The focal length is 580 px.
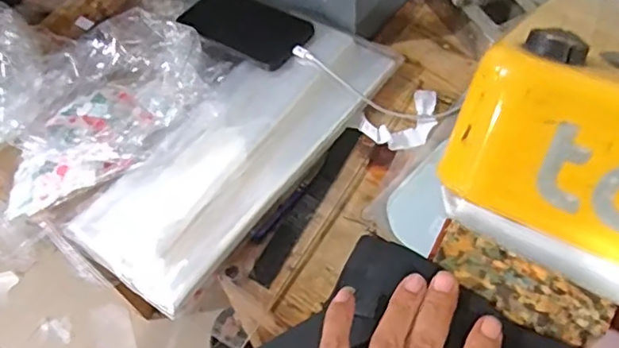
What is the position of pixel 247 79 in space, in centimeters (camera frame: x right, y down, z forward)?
(-6.8, -10.4, 63.2)

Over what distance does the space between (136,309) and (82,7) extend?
0.760m

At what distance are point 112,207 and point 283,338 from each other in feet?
0.763

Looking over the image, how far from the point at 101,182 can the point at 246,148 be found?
0.151 metres

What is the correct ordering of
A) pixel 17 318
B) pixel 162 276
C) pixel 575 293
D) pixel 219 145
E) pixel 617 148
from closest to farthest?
1. pixel 617 148
2. pixel 575 293
3. pixel 162 276
4. pixel 219 145
5. pixel 17 318

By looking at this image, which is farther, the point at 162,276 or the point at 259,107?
the point at 259,107

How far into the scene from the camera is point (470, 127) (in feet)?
0.414

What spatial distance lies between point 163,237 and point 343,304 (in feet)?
0.813

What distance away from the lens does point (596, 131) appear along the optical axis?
4.51 inches

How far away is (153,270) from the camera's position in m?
0.514

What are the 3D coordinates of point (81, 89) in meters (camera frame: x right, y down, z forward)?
(-0.252, -0.094, 0.637)

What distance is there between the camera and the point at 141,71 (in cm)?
66.0

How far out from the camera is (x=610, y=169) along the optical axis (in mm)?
116

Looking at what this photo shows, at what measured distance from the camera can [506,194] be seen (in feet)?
0.415

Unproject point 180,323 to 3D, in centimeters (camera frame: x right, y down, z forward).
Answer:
(-28.6, 33.2, 127.6)

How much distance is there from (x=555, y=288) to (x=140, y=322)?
43.41 inches

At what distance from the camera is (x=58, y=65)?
61.9 cm

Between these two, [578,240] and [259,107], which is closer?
[578,240]

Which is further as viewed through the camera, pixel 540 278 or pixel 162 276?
pixel 162 276

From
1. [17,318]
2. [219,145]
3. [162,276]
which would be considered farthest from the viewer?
[17,318]

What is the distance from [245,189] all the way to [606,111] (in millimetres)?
466

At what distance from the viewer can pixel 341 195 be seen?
1.900 ft

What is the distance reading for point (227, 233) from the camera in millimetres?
538
